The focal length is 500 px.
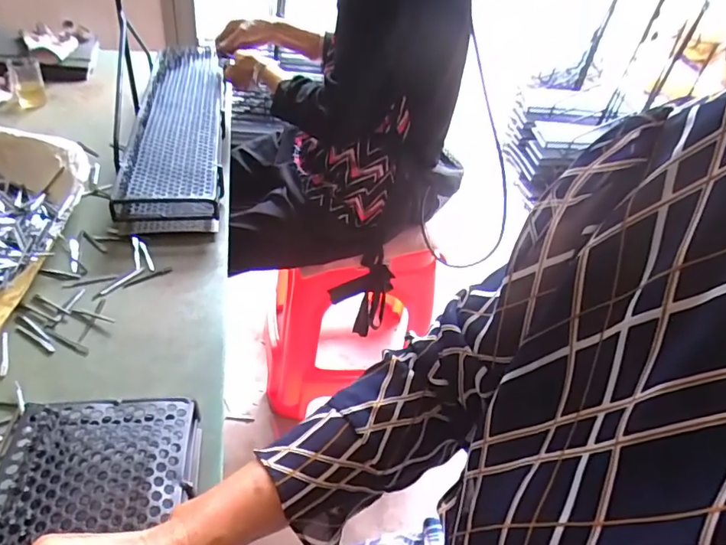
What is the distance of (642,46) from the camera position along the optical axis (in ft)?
6.858

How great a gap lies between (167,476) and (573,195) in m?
0.354

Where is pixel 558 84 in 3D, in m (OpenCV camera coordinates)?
(0.986, -0.958, 2.652)

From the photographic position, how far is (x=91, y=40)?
4.123ft

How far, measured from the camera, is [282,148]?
3.475 ft

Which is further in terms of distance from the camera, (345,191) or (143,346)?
(345,191)

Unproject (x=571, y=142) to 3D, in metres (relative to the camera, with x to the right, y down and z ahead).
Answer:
(0.837, -0.524, 2.107)

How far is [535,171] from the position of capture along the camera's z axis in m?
2.237

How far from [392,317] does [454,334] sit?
1.202m

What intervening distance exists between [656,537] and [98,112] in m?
1.190

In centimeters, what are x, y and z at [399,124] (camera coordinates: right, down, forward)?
(5.8, -24.0, 82.4)

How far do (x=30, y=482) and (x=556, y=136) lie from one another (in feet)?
7.337

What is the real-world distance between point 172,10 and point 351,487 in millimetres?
2406

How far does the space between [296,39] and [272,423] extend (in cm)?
92.6

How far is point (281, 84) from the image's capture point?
2.983 feet

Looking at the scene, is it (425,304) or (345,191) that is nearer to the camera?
(345,191)

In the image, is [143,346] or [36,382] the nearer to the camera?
[36,382]

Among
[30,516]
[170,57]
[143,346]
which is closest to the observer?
[30,516]

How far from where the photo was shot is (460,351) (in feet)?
1.116

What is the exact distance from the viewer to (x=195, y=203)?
71.9 cm

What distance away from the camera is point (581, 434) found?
0.841 feet

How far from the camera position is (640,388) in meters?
0.232

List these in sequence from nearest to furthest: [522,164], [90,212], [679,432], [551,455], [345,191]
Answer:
[679,432]
[551,455]
[90,212]
[345,191]
[522,164]
